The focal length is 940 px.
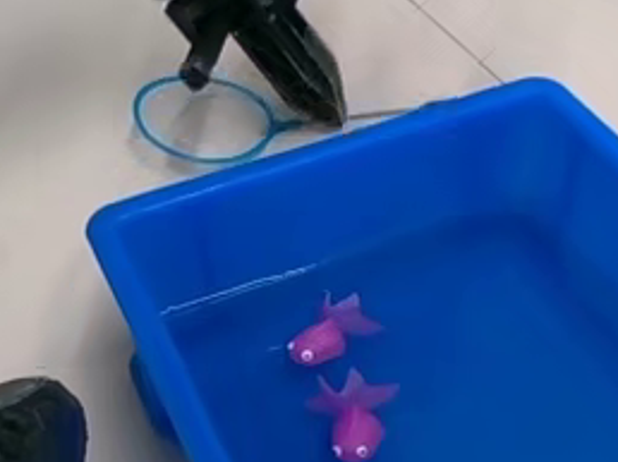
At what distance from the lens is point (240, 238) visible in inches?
14.25

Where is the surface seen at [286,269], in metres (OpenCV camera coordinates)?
(-0.009, 0.016, 0.378)

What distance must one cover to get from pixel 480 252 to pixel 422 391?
0.071m

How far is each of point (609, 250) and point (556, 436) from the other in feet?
0.285

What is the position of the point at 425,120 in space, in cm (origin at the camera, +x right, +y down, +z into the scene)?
(4.4, -4.1, 35.7)

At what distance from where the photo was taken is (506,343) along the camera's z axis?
0.369 m

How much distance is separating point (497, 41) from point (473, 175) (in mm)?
207

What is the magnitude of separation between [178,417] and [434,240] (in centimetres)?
15.4

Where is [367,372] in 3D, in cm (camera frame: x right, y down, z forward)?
(2.3, 5.5, 36.0)

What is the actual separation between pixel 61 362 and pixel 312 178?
5.19 inches

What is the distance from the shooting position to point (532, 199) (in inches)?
15.17

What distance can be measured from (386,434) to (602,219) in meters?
0.125

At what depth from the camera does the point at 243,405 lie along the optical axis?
1.138 ft

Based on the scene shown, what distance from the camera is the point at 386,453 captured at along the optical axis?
33.3cm

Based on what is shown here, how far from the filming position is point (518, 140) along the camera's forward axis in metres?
0.367

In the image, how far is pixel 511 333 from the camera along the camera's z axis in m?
0.373

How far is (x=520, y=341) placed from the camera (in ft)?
1.212

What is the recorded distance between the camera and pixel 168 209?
34.1 centimetres
